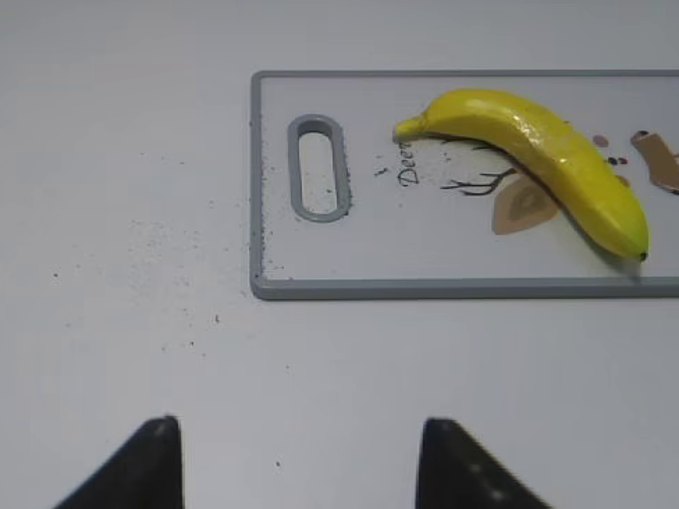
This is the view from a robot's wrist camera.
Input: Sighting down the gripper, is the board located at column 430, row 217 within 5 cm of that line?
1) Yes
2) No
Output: 2)
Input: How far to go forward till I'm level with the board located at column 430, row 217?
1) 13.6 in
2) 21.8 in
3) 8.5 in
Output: 1)
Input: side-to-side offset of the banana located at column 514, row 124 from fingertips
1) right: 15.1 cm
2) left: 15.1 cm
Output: 1)
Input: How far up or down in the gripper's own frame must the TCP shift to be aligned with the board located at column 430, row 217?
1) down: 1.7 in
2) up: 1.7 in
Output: 1)
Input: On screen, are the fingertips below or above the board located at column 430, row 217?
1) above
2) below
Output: 2)
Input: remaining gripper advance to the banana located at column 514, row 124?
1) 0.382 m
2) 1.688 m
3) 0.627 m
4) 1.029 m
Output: 1)
